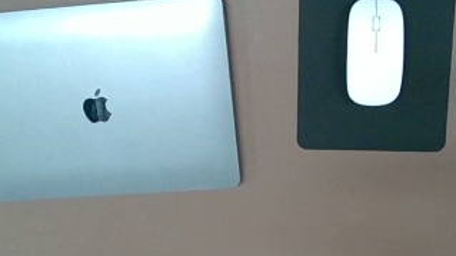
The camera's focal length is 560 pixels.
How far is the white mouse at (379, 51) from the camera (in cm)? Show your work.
Real size ≈ 5.8 cm
Edges: (348, 51), (403, 51)
Size in pixels = 403 − 348 = 55 px
Depth = focal length × real size ÷ size in pixels = 560 × 5.8 ÷ 55 = 59.1 cm
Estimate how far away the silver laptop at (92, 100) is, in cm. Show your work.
Real size ≈ 21.1 cm
Edges: (84, 6), (101, 194)
Size in pixels = √((101 − 84)² + (194 − 6)²) = 189 px
Depth = focal length × real size ÷ size in pixels = 560 × 21.1 ÷ 189 = 62.5 cm
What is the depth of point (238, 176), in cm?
62.7
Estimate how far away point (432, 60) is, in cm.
59.6
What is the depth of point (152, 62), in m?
0.599
